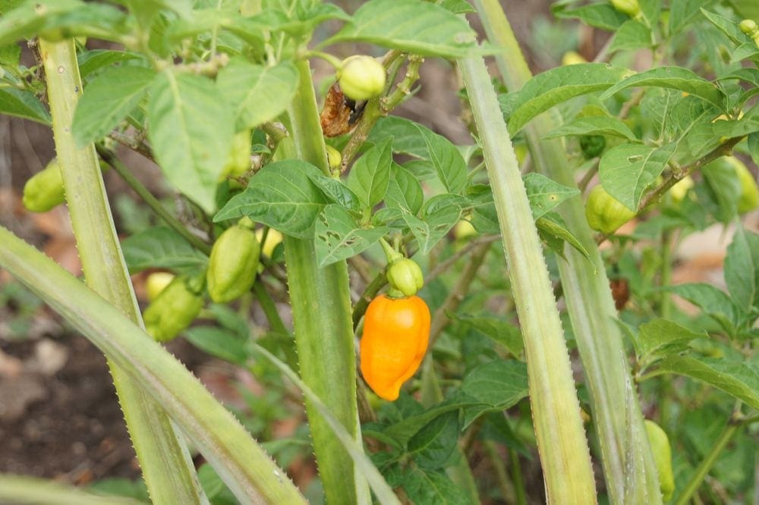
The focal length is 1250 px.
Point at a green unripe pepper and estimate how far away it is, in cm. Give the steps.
Pixel: (233, 262)
Endpoints: (220, 302), (247, 218)
Apparent span = √((247 - 220)² + (302 - 218)²) = 88 px
True span ≈ 4.4 cm
Distance = focal length × true span / apparent span = 1250 × 4.4 / 88 = 62.5 cm
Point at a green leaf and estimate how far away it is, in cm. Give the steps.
Pixel: (190, 133)
Endpoints: (170, 70), (208, 212)
Apparent span = √((208 - 170)² + (212 - 70)²) = 147 px
True span ≈ 5.2 cm
Distance = focal length × true span / apparent span = 1250 × 5.2 / 147 = 44.2 cm
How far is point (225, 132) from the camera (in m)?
0.44
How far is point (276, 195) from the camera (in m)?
0.55
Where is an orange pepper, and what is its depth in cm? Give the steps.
Pixel: (393, 342)
Endpoints: (380, 396), (405, 297)
Apparent span = √((405 - 380)² + (396 - 297)²) = 102 px
True span ≈ 4.7 cm
Distance = focal length × true span / apparent span = 1250 × 4.7 / 102 = 57.6 cm
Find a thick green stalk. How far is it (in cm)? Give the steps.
Pixel: (111, 282)
Endpoints: (47, 43), (172, 502)
Apparent span = √((172 - 47)² + (502 - 43)²) = 476 px
True span ≈ 21.4 cm
Distance = focal length × true span / apparent span = 1250 × 21.4 / 476 = 56.2 cm
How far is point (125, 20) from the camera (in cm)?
45.2
